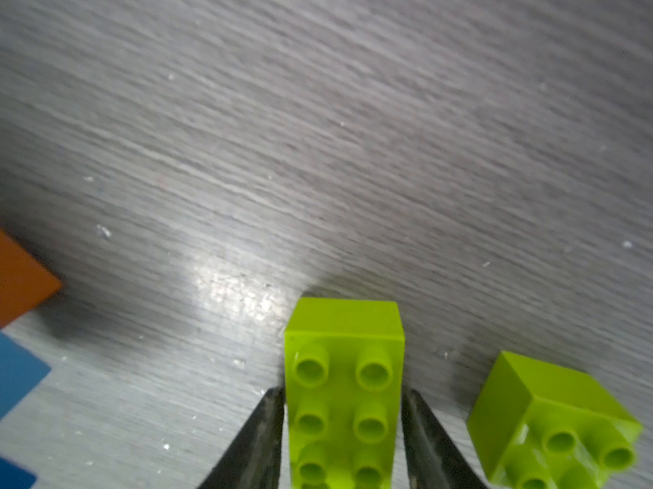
(1) Suppose each object is pasted where the other one was. Is the lime-green oblong brick located at (342, 339) now to the right or left of the small lime-green square brick located at (554, 423)?
Solution: right
(2) If the image were flipped so that up becomes down, which side of the small lime-green square brick located at (554, 423) would the lime-green oblong brick located at (342, 339) be on, left or right?
Solution: left
